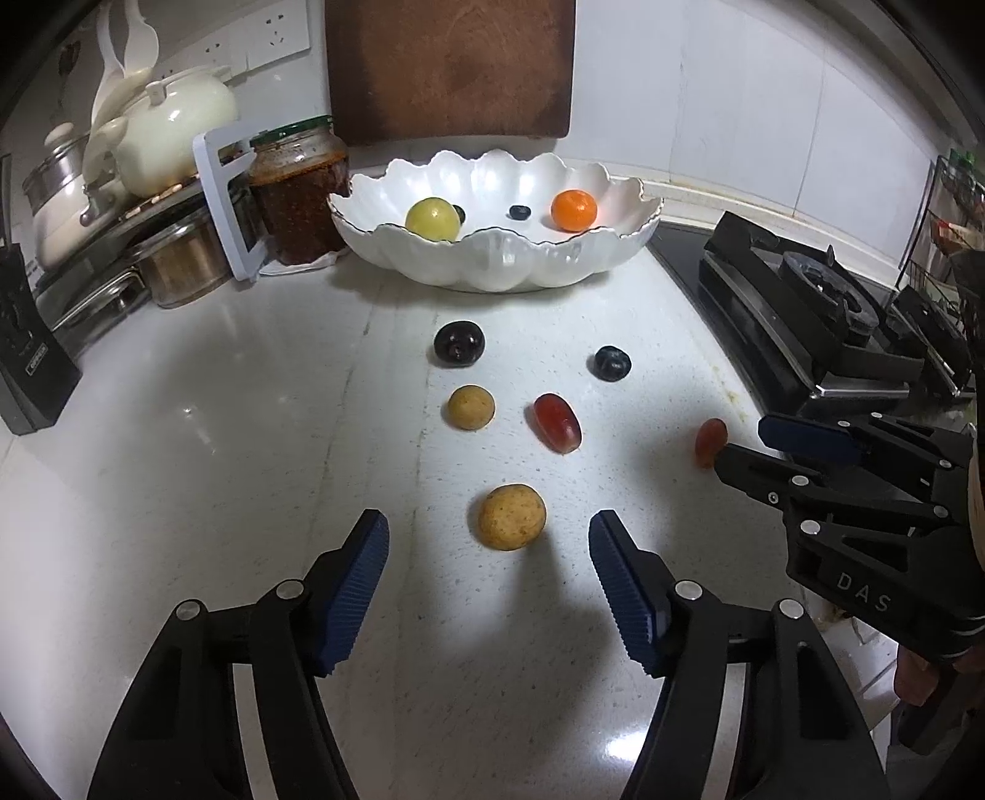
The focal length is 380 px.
Operator: Does the tan round fruit at column 512, row 516 need to move down or up in the image so that it reaches the jar?
Robot: up
Operator: which direction in depth does the yellow-green fruit at column 432, row 219 travel to get to the smaller tan fruit at column 471, row 407: farther from the camera or closer to it?
Robot: closer
Operator: Using the tan round fruit at column 512, row 516 as the baseline, is the jar closer to the camera or farther from it?
Robot: farther
Operator: I'm curious, is the dark cherry narrower than 0.6 inches? Answer yes or no.
Robot: no
Operator: In camera-relative terms, what left/right, up/down and forward/back movement carries the blueberry at column 612, row 364 to the position of the jar at column 298, row 188? Report lengths in inches.
Robot: 9 inches left; 7 inches up; 2 inches forward
Operator: relative to the jar, is the smaller tan fruit at column 471, row 407 left or right in the picture?
Robot: right
